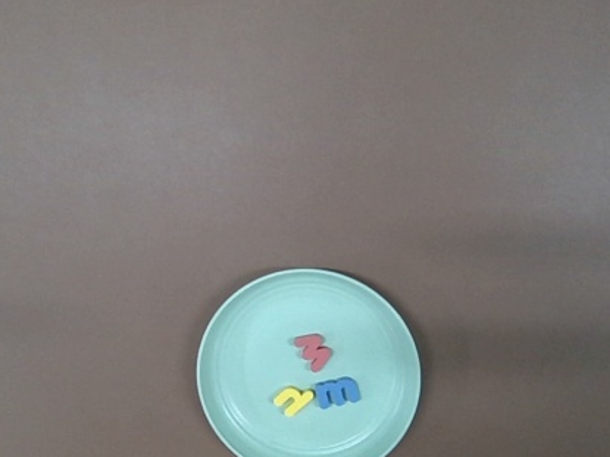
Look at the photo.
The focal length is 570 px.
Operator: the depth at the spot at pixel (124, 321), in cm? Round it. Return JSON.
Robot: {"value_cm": 53}
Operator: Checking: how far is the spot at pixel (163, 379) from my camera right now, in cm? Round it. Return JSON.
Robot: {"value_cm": 53}
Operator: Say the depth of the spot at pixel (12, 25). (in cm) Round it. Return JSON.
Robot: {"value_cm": 51}
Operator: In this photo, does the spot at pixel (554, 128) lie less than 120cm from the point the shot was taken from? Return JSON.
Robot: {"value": true}
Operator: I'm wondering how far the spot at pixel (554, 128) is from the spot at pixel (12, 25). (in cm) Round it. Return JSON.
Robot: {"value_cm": 48}
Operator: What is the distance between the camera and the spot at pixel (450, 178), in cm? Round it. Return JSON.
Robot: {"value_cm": 51}
